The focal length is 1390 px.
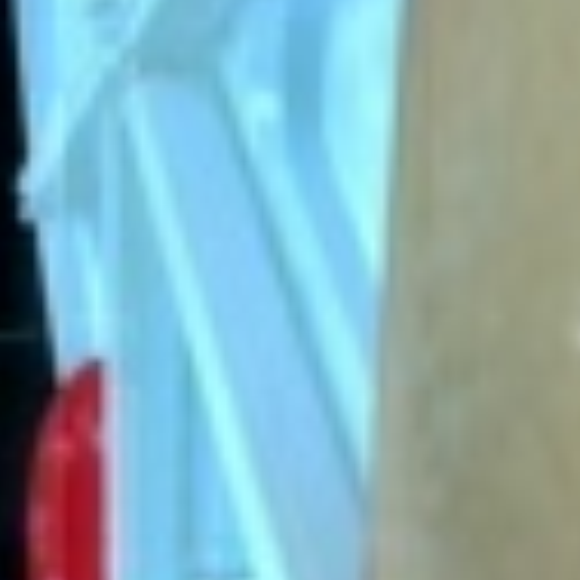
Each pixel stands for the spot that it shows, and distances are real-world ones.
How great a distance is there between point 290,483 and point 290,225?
3.4 cm

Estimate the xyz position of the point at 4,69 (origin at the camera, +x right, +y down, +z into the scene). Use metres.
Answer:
(-0.127, -0.098, 0.632)

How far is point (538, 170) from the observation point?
76 millimetres

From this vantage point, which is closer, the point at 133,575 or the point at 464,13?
the point at 464,13

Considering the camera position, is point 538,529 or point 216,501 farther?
point 216,501

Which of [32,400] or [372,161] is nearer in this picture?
[372,161]

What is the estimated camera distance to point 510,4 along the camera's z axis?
81 mm

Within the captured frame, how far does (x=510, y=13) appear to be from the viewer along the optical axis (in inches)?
3.20

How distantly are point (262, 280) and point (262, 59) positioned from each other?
2.8 centimetres

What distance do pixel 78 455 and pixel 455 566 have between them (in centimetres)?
18.6

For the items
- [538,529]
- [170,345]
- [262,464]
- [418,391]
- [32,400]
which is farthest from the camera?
[32,400]

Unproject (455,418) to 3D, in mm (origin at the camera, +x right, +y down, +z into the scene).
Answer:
(11, 9, 93)

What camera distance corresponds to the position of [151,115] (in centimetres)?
16.9

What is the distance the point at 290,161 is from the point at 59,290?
5.96 inches

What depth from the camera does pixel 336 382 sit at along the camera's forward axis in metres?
0.146

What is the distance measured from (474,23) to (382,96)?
0.060 metres

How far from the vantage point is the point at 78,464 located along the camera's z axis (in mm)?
271

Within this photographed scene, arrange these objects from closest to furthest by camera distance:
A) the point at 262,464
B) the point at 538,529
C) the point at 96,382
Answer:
the point at 538,529
the point at 262,464
the point at 96,382

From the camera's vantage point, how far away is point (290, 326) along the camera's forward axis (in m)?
0.151

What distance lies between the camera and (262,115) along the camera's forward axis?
166 mm

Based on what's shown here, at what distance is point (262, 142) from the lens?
0.542 ft

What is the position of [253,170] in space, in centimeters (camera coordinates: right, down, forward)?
(-0.4, -1.4, 16.4)

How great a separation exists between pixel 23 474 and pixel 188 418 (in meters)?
0.504
